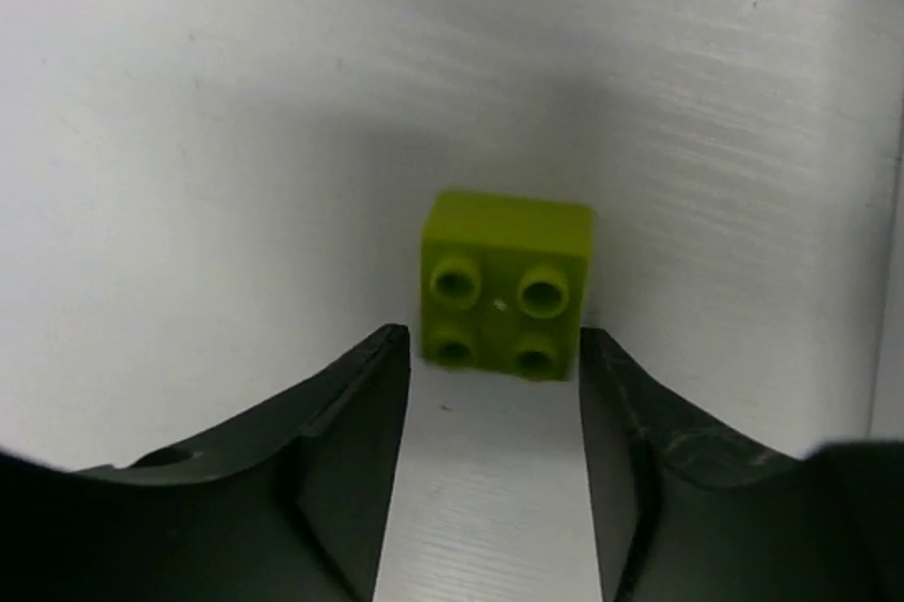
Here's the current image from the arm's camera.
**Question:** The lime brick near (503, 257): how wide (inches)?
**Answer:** 1.2 inches

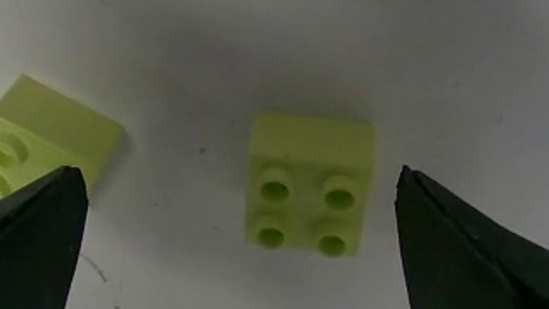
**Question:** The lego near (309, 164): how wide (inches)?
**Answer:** 1.2 inches

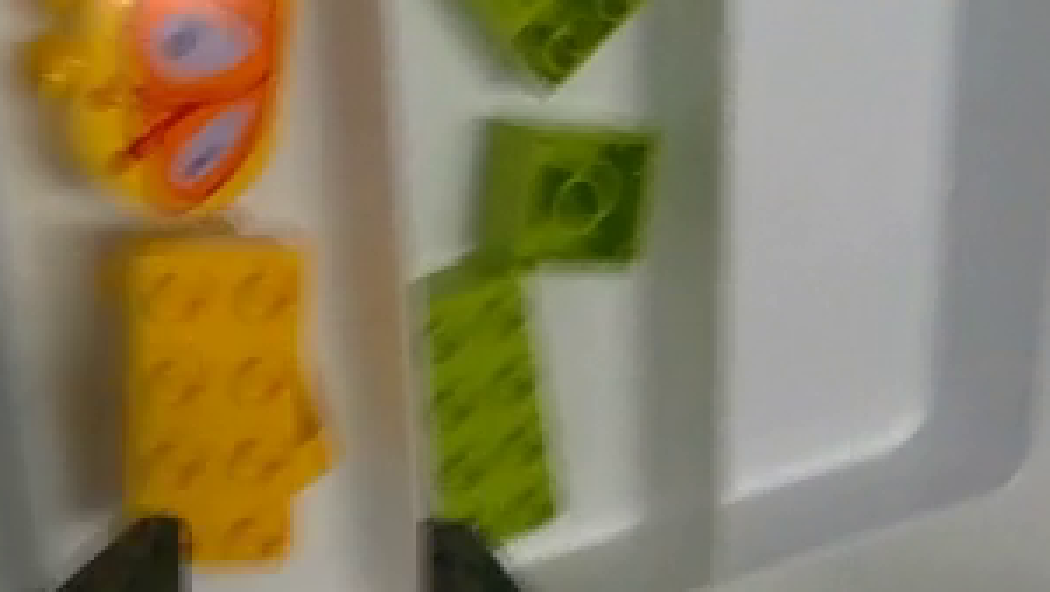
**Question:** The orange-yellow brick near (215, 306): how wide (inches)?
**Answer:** 1.3 inches

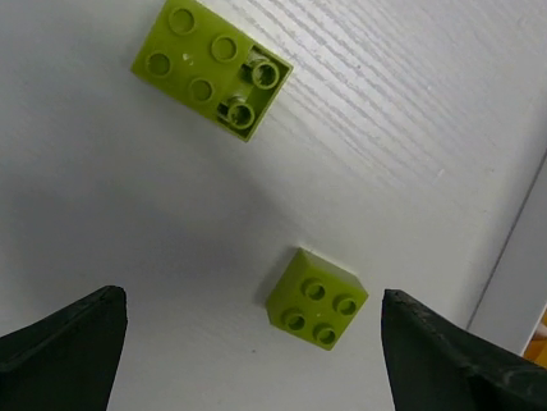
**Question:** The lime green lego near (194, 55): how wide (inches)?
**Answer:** 1.2 inches

